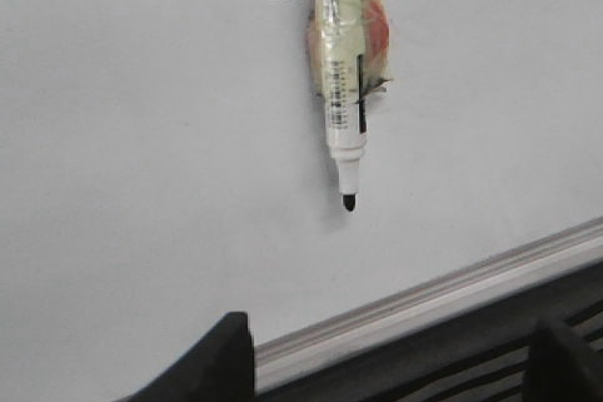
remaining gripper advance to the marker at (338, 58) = 11.9 centimetres
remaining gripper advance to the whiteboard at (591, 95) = 16.0 centimetres
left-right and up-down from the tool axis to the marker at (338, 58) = left 1.6 centimetres; up 3.7 centimetres
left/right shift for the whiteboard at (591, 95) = right 8.7 centimetres
